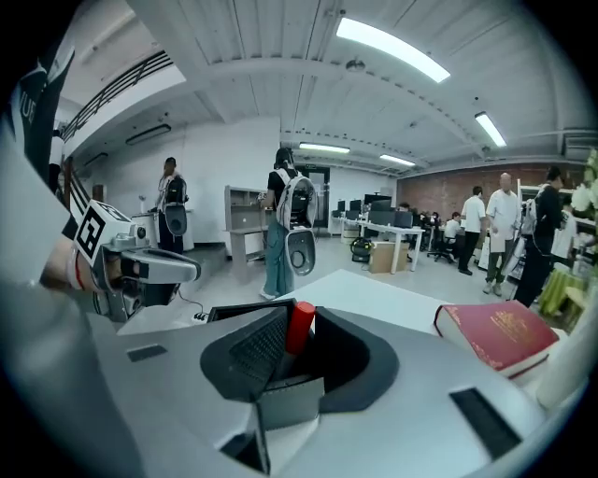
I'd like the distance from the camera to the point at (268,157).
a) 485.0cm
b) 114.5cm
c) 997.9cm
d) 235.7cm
d
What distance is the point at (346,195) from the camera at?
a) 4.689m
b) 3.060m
a
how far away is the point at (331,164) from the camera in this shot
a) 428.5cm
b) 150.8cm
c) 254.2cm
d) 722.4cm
a
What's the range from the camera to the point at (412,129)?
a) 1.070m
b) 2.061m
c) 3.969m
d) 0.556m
b
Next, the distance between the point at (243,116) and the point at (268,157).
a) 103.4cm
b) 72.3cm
a
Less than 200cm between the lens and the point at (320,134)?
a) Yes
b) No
b
